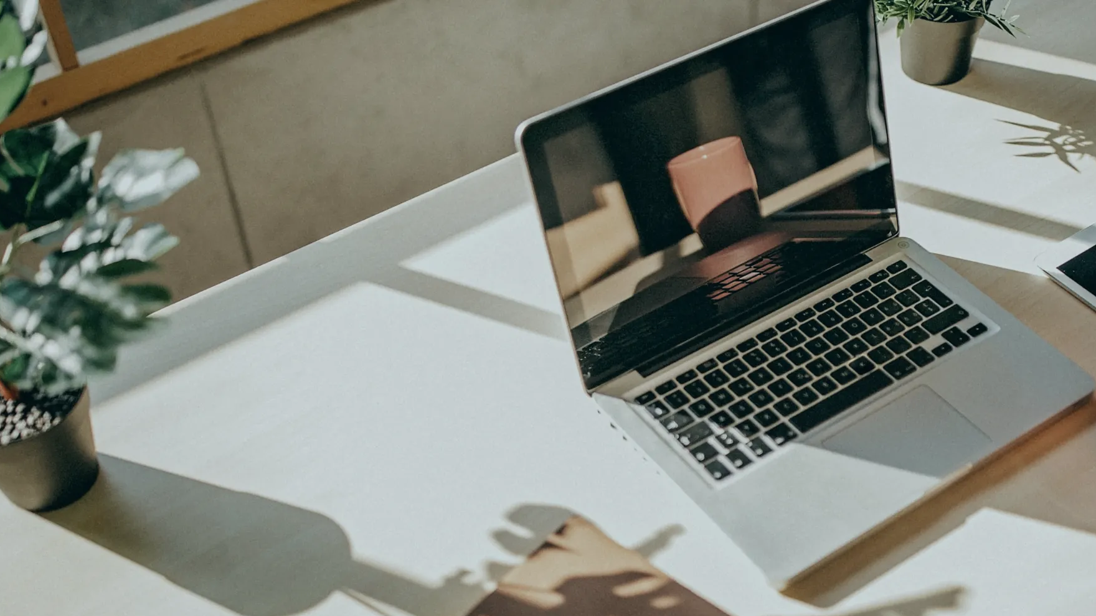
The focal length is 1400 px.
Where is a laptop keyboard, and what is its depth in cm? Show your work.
Location: (807, 370)
Edges: (670, 434), (951, 300)
Size in the image = sqrt((951 - 670)^2 + (434 - 300)^2) = 311 px
True size ≈ 21.2 cm
Distance = focal length * true size / size in the image = 1400 * 21.2 / 311 = 95.4 cm
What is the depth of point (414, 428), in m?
0.960
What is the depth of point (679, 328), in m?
0.968
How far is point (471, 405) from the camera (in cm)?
97.3
